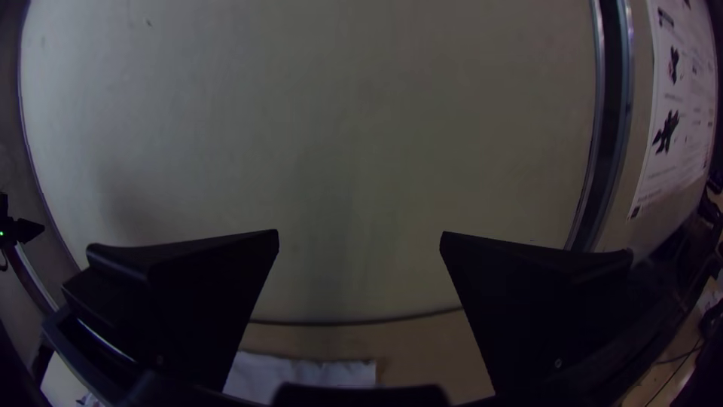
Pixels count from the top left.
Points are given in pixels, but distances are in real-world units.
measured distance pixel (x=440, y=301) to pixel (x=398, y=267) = 5.0 in
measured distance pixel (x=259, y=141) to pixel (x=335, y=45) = 5.7 in
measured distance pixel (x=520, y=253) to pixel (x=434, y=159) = 10.0 in
